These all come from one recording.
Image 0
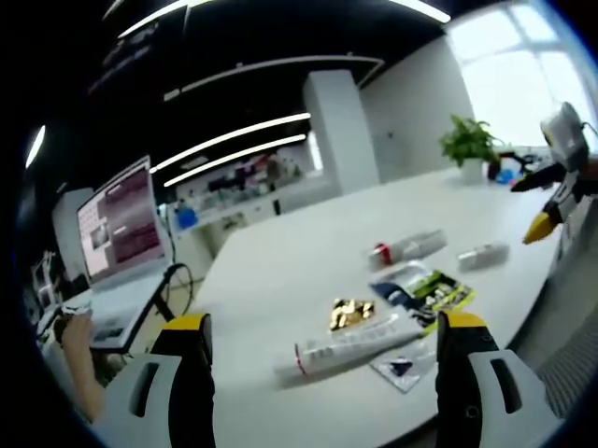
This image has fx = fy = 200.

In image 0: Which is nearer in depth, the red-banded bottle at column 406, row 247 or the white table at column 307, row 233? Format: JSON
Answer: {"result": "red-banded bottle"}
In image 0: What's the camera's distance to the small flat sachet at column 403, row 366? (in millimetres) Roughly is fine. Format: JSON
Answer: {"result_mm": 169}
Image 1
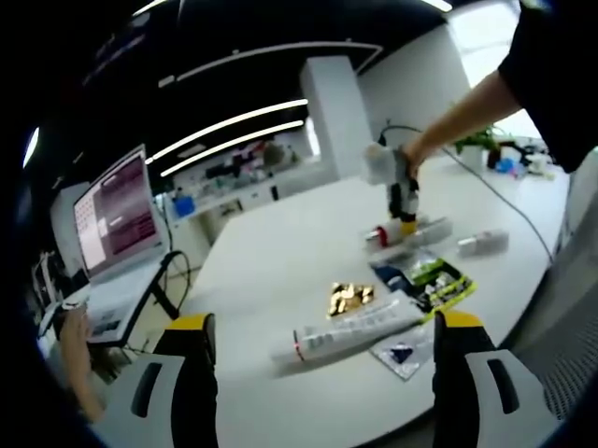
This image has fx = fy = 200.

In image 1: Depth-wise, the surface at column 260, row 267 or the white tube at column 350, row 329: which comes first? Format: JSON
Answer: {"result": "white tube at column 350, row 329"}
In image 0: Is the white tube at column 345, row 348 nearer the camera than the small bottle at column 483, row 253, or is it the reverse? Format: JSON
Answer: {"result": "white tube"}
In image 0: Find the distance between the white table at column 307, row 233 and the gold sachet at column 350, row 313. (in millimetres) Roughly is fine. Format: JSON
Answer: {"result_mm": 470}
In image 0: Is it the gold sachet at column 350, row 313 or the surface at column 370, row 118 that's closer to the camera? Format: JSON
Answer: {"result": "gold sachet at column 350, row 313"}
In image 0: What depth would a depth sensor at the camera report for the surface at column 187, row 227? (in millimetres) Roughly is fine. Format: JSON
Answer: {"result_mm": 2287}
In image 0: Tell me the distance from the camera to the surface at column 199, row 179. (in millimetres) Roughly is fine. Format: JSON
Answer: {"result_mm": 4128}
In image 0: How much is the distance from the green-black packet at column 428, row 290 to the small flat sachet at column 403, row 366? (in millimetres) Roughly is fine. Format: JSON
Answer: {"result_mm": 137}
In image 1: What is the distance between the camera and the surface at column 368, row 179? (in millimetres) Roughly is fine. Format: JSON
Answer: {"result_mm": 330}
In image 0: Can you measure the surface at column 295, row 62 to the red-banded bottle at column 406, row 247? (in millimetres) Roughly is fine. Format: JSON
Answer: {"result_mm": 2976}
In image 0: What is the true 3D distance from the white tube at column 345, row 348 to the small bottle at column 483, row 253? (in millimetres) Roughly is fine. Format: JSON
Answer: {"result_mm": 281}
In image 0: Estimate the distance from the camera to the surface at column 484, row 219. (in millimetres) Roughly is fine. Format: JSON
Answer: {"result_mm": 412}
